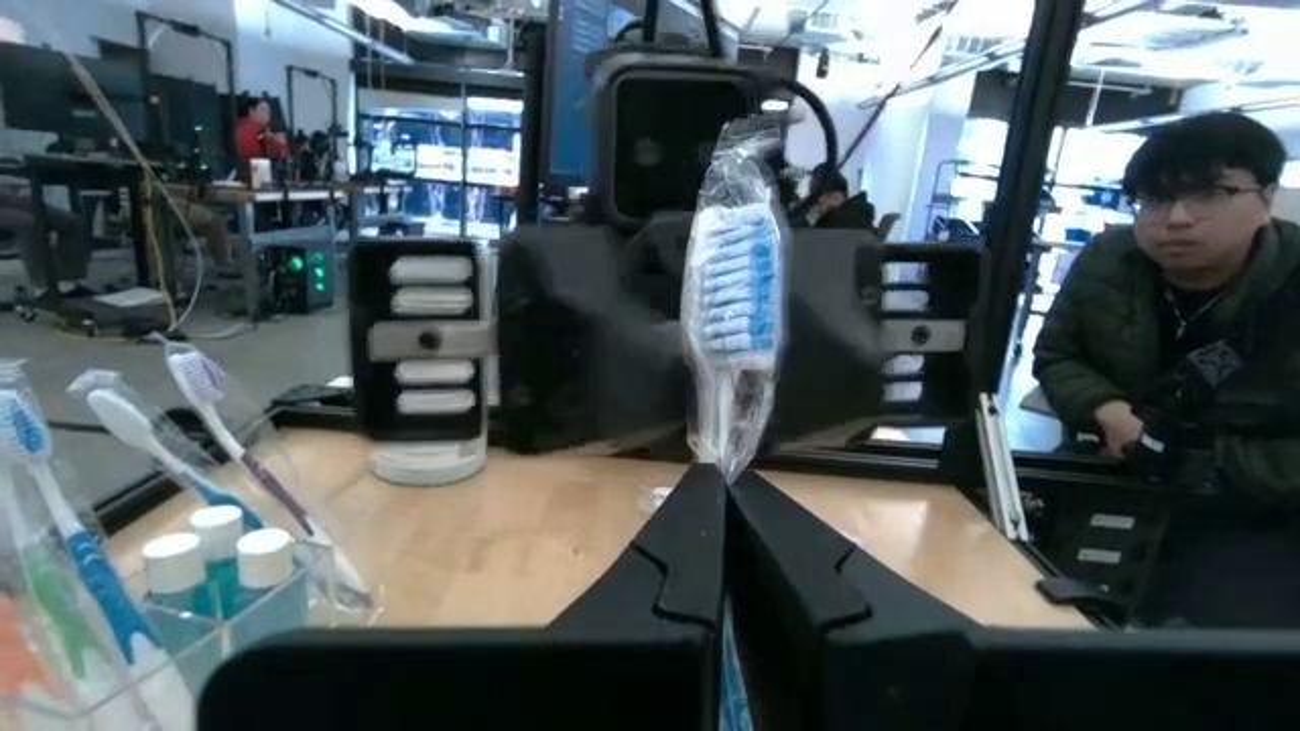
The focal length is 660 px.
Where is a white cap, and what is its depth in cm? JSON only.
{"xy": [265, 547], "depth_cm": 31.6}
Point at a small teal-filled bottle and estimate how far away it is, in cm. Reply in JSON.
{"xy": [214, 520], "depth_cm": 32.7}
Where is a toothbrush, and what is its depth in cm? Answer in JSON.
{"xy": [200, 378], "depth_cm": 32.5}
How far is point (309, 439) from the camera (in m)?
0.66
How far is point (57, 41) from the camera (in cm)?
363.6
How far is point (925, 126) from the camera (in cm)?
447.1
